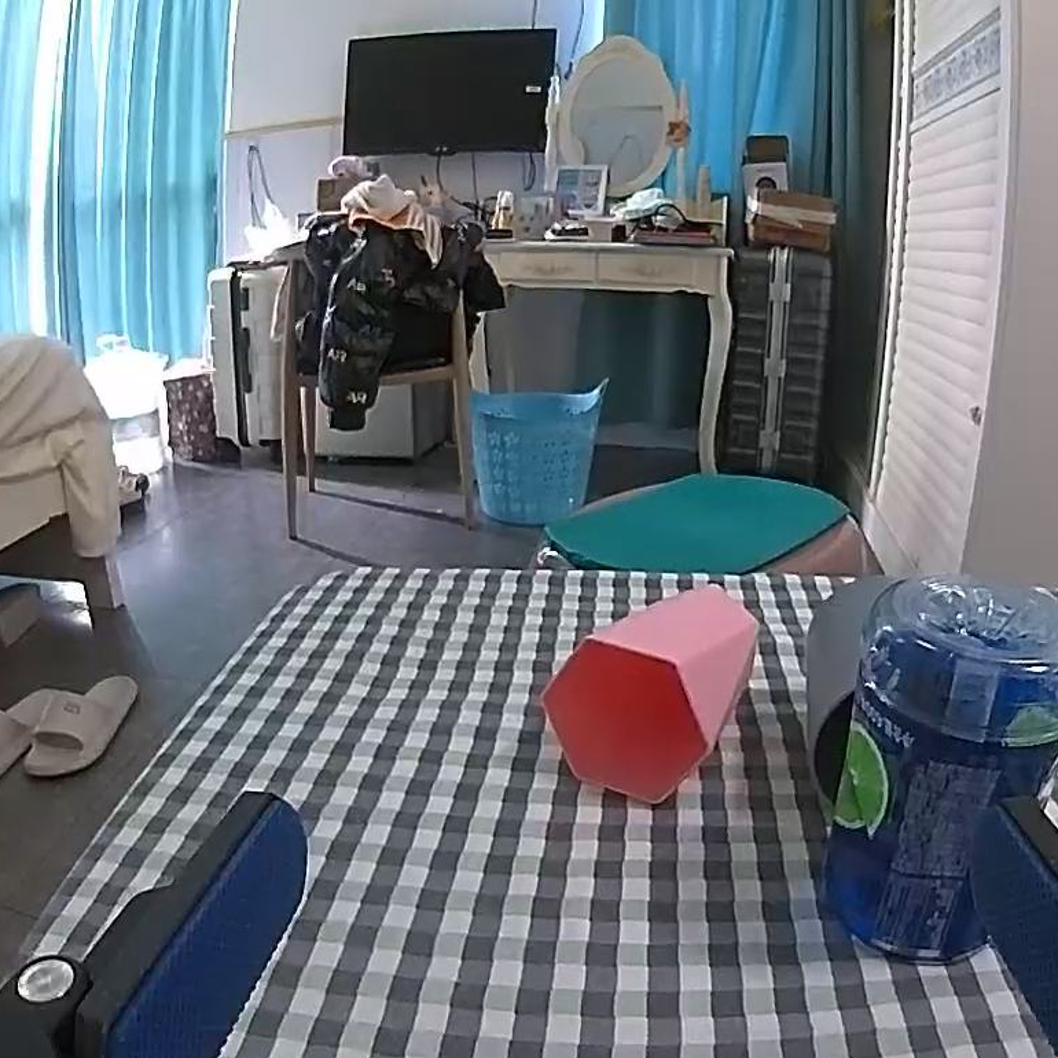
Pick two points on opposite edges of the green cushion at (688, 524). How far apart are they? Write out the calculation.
True size ~ 23.6 cm
Edge pixels: (567, 516), (825, 533)
Size in the image = sqrt((825 - 567)**2 + (533 - 516)**2) = 259 px
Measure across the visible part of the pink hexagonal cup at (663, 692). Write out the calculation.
True size ~ 6.1 cm
Edge pixels: (588, 637), (721, 735)
Size in the image = sqrt((721 - 588)**2 + (735 - 637)**2) = 165 px
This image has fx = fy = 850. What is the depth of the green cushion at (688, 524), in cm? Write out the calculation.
Depth = focal length * true size / size in the image = 850 * 23.6 / 259 = 77.5 cm
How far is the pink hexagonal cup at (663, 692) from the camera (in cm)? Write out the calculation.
Depth = focal length * true size / size in the image = 850 * 6.1 / 165 = 31.4 cm
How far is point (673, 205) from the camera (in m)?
2.27
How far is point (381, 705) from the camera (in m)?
0.37
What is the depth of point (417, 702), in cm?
37.5
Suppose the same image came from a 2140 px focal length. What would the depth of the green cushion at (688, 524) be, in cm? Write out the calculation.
Depth = focal length * true size / size in the image = 2140 * 23.6 / 259 = 195.0 cm
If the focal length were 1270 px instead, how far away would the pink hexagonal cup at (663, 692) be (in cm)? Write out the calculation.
Depth = focal length * true size / size in the image = 1270 * 6.1 / 165 = 47.0 cm
